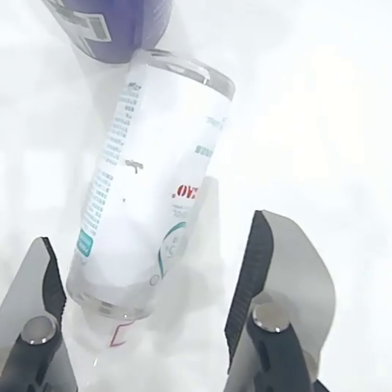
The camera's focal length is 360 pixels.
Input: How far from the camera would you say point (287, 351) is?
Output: 7.6 cm
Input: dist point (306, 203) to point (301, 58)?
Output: 6.4 cm
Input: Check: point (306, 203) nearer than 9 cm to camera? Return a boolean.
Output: False
